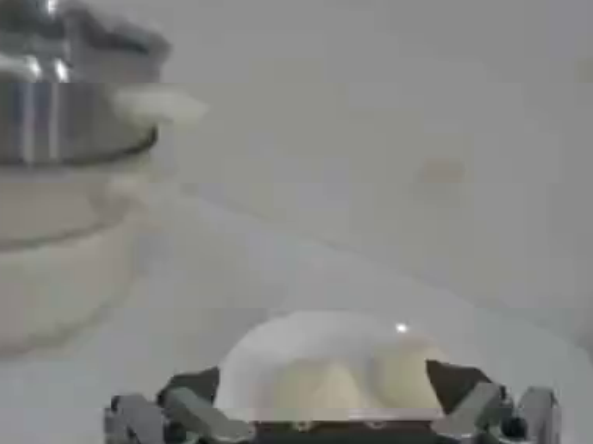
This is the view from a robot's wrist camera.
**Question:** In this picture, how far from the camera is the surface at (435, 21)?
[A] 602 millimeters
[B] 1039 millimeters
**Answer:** A

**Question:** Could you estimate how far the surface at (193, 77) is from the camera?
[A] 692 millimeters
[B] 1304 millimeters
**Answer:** A

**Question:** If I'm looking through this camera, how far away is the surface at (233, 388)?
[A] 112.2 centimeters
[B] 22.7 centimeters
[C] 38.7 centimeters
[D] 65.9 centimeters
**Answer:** C

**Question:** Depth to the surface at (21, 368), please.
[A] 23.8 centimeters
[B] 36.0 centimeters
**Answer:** B

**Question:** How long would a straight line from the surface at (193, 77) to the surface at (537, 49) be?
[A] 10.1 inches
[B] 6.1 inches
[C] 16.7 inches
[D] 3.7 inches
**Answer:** C

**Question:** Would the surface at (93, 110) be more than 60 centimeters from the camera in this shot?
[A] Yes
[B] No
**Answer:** B

